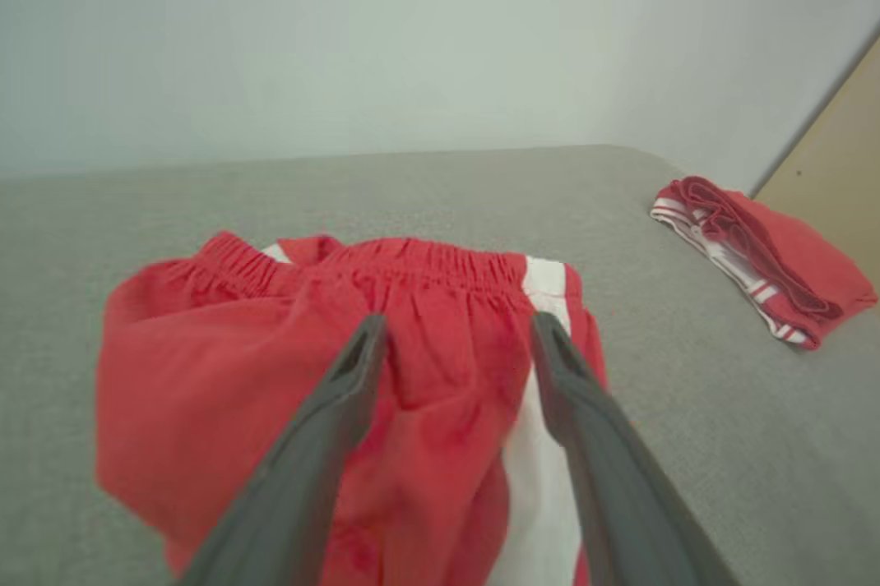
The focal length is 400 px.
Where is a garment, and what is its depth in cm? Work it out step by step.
Location: (806, 286)
Edge pixels: (688, 176), (839, 324)
Apparent span = sqrt((839 - 688)^2 + (324 - 176)^2) = 211 px
Real span ≈ 16.3 cm
Depth = focal length * real span / apparent span = 400 * 16.3 / 211 = 30.9 cm
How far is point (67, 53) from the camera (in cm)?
32.3
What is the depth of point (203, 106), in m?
0.405
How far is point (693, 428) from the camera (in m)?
0.217
